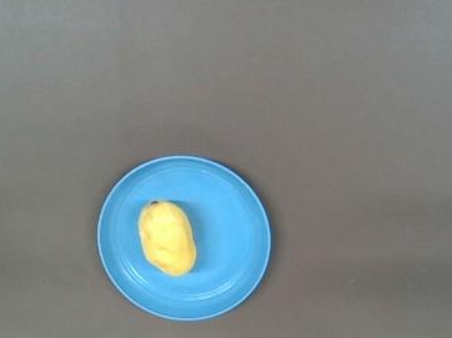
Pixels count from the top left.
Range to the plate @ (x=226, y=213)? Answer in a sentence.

The plate @ (x=226, y=213) sits 55.7 cm from the camera.

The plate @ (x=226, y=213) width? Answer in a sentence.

For the plate @ (x=226, y=213), the width is 19.9 cm.

